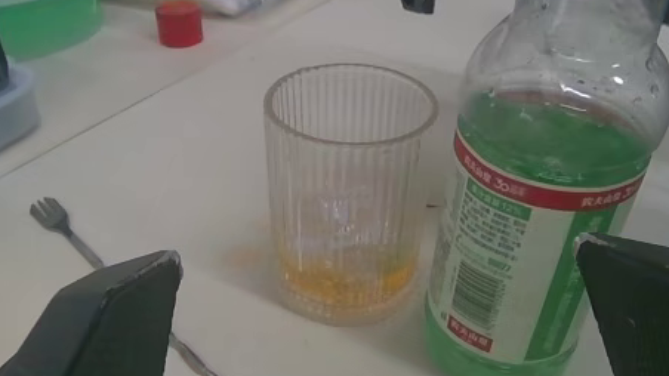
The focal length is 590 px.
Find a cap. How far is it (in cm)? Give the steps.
Location: (179, 17)
Edge pixels: (176, 2), (182, 46)
Apparent size = sqrt((182 - 176)^2 + (46 - 2)^2) = 44 px
Real size: about 3.5 cm
Distance from the camera = focal length * real size / apparent size = 590 * 3.5 / 44 = 46.9 cm
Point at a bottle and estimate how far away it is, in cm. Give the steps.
Location: (564, 119)
Edge pixels: (465, 98), (662, 137)
Apparent size = sqrt((662 - 465)^2 + (137 - 98)^2) = 201 px
Real size: about 5.7 cm
Distance from the camera = focal length * real size / apparent size = 590 * 5.7 / 201 = 16.7 cm
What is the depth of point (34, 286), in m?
0.27
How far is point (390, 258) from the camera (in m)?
0.24
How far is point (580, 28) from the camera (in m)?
0.16
